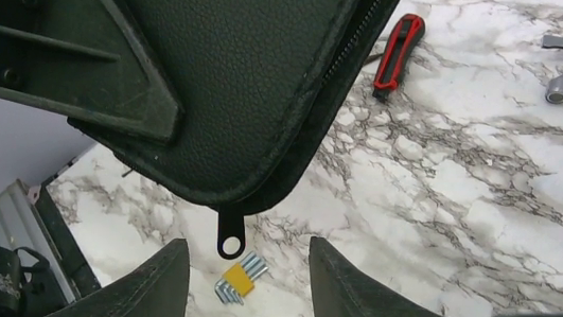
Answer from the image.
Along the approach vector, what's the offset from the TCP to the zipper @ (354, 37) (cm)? 3.4 cm along the approach axis.
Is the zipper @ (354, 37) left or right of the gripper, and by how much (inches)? Best guess: 1.3 in to the right.
